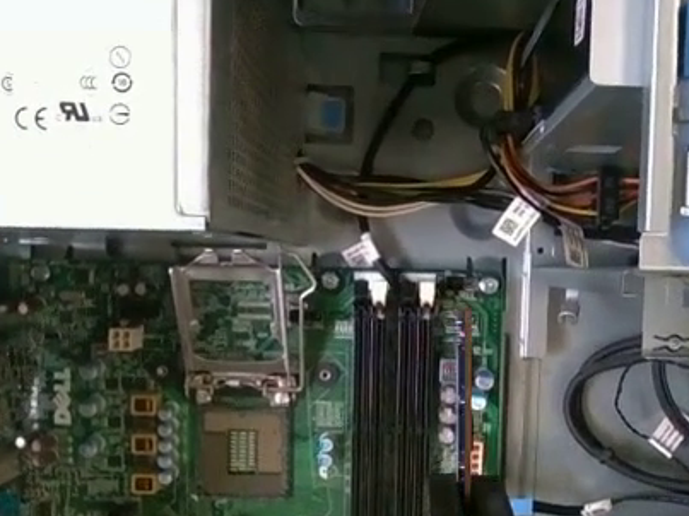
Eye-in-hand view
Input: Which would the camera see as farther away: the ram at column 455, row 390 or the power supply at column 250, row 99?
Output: That's the ram.
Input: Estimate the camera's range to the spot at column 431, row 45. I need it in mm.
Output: 317 mm.
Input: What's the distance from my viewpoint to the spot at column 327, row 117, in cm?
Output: It's roughly 32.1 cm from the lens.
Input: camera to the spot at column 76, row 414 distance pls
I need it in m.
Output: Around 0.322 m.
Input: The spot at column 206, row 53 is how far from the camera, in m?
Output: About 0.171 m from the camera.
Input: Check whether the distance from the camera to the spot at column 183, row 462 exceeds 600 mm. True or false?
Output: false
